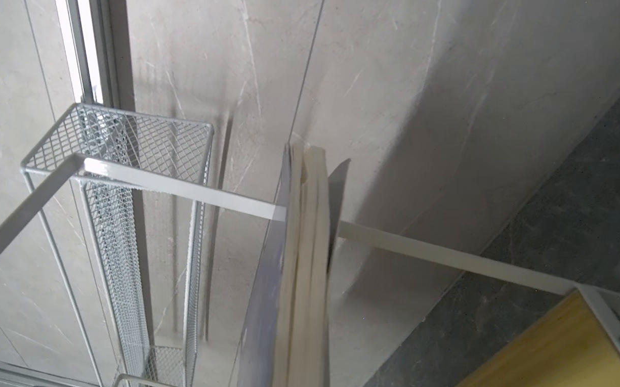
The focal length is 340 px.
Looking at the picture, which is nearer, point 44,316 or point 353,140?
point 353,140

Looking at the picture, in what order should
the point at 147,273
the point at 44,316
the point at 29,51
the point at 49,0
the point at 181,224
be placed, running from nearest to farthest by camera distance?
the point at 49,0 < the point at 29,51 < the point at 181,224 < the point at 147,273 < the point at 44,316

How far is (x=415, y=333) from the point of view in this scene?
0.475 metres

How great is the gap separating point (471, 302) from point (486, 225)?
7.6 cm

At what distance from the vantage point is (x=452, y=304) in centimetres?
41.9

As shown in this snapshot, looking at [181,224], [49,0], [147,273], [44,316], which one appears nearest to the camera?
[49,0]

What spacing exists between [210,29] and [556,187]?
31.6cm

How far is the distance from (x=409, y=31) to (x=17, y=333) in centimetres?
85.1

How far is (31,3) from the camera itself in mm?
272

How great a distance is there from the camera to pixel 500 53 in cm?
30.6

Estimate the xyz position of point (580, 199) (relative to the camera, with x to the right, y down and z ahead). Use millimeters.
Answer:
(202, 7, 305)

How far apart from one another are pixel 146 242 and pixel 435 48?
15.21 inches

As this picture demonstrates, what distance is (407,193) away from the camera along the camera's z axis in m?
0.384

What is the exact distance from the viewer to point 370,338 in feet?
1.744

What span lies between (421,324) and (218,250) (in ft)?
0.925

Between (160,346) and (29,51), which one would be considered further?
(160,346)

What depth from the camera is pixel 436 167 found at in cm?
36.4

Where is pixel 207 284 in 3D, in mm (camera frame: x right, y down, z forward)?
(-156, 128, 485)

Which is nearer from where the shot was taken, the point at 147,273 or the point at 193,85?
the point at 193,85

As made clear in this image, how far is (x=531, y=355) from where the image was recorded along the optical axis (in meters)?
0.247

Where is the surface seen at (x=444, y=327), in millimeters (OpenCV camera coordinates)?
(151, 147, 420)

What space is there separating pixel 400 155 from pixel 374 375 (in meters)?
0.371

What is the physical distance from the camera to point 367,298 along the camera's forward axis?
19.05 inches
